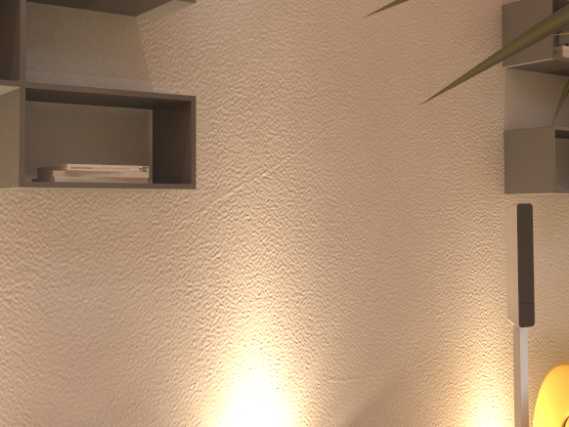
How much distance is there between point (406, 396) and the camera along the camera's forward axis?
3225 mm

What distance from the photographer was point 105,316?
2.57 meters

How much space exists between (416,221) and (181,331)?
1040 millimetres

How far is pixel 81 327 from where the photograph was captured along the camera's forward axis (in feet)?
8.31

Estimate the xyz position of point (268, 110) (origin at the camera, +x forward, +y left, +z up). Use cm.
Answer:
(289, 5, 34)

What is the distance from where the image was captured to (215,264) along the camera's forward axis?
9.11 feet

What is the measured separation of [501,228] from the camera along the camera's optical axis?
3520 mm

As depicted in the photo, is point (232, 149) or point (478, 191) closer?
point (232, 149)

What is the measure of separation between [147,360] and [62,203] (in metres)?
0.54

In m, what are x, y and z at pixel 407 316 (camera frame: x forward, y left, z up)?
(3.23, -0.46, -0.38)

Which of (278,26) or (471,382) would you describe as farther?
(471,382)

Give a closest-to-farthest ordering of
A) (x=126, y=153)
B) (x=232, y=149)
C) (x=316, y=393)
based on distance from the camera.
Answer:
(x=126, y=153) < (x=232, y=149) < (x=316, y=393)

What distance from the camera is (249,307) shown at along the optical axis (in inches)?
112

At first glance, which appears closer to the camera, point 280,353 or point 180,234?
point 180,234

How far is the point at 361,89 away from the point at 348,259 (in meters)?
0.61

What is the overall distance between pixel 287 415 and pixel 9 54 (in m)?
1.47

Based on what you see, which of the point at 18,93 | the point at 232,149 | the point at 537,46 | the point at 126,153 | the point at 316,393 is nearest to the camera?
the point at 18,93

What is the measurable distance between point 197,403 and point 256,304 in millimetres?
361

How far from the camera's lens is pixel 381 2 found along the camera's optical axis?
317 cm

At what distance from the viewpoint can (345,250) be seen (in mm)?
3070

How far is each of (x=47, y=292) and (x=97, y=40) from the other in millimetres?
742

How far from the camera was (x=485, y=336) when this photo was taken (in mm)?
3463

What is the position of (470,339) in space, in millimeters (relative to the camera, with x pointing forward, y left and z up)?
(3417, -736, -498)
